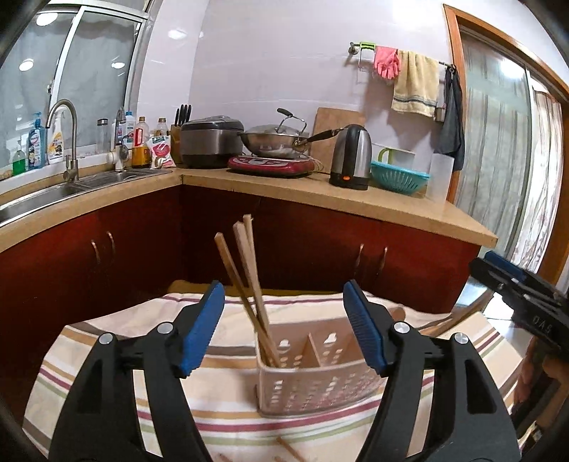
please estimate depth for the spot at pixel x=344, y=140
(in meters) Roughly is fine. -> ~0.67 meters
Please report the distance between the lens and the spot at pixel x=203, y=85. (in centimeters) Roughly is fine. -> ~122 centimeters
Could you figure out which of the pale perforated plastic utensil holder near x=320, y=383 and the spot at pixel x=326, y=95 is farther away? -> the spot at pixel x=326, y=95
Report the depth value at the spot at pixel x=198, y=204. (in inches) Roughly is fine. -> ~31 inches
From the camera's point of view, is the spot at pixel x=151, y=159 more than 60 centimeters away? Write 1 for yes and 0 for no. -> 1
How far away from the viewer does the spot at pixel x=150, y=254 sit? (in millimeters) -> ~687 millimeters
